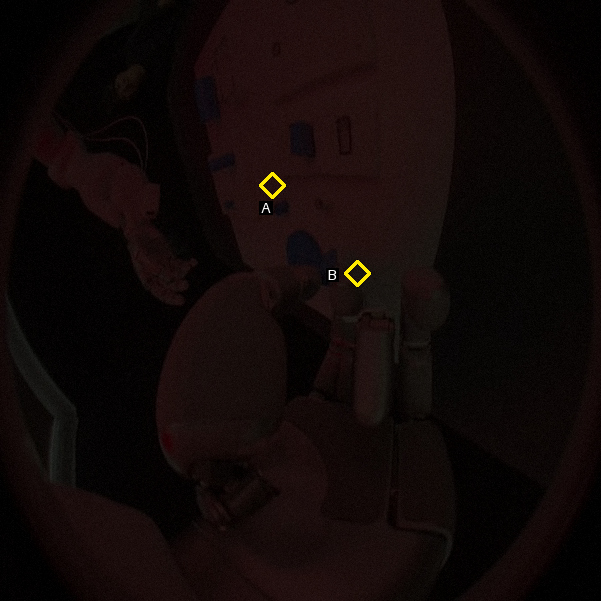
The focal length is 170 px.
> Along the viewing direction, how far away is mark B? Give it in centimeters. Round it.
That's 18 centimeters.
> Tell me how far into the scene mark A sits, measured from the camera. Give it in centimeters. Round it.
Maybe 20 centimeters.
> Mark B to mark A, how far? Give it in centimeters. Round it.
Straight line: 14 centimeters.
